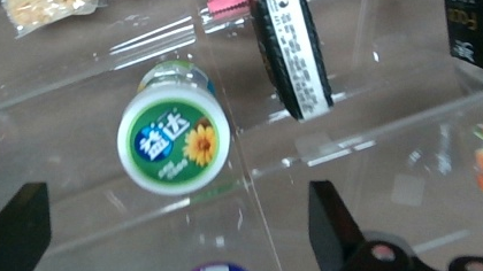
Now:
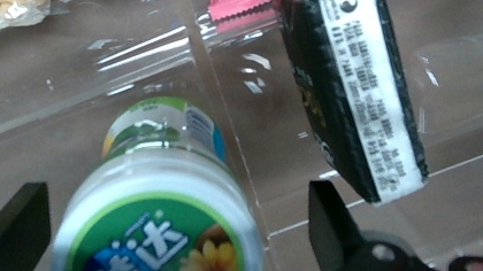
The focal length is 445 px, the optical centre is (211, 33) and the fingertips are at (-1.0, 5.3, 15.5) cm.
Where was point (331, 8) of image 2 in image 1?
[273, 5]
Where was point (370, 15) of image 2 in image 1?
[296, 9]
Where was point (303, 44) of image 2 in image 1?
[259, 26]
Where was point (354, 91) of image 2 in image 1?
[287, 53]
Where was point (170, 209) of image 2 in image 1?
[180, 108]
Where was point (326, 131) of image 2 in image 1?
[274, 79]
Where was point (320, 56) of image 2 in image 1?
[267, 33]
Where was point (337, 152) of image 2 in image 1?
[280, 91]
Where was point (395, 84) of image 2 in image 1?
[311, 50]
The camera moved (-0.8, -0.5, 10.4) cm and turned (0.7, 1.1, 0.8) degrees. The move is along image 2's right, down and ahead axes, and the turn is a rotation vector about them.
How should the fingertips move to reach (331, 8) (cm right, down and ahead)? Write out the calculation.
Same point in image 1: (273, 5)
Lens distortion: small
Without the rotation = (273, 5) rotated by (-0.7, -1.1, -0.8) degrees = (264, 10)
Disparity in x = 264 − 331 = -67 px
Pixels from centre = 264 − 211 = 53 px
Depth = (focal length × move right − pixels from centre × move ahead) / disparity = (445 × (-0.8) − 53 × 10.4) / (-67) = (-356 − 551.2) / (-67) = -907.2 / (-67) = 13.5 cm
Right of the camera = (x − centre x) × depth / focal length = (331 − 211) × 13.5 / 445 = 3.6 cm
Down from the camera = (y − centre y) × depth / focal length = (8 − 33) × 13.5 / 445 = -0.8 cm
Offset = (right, down, depth) − fingertips = (3.6, -0.8, 13.5) − (-1.0, 5.3, 15.5) = (4.6, -6.1, -2.0) cm
Between the fingers? no
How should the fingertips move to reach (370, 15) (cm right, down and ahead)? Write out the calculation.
Same point in image 1: (296, 9)
Lens distortion: small
Without the rotation = (296, 9) rotated by (-0.7, -1.1, -0.8) degrees = (287, 13)
Disparity in x = 287 − 370 = -83 px
Pixels from centre = 287 − 211 = 76 px
Depth = (focal length × move right − pixels from centre × move ahead) / disparity = (445 × (-0.8) − 76 × 10.4) / (-83) = (-356 − 790.4) / (-83) = -1146.4 / (-83) = 13.8 cm
Right of the camera = (x − centre x) × depth / focal length = (370 − 211) × 13.8 / 445 = 4.9 cm
Down from the camera = (y − centre y) × depth / focal length = (15 − 33) × 13.8 / 445 = -0.6 cm
Offset = (right, down, depth) − fingertips = (4.9, -0.6, 13.8) − (-1.0, 5.3, 15.5) = (5.9, -5.9, -1.7) cm
Between the fingers? no
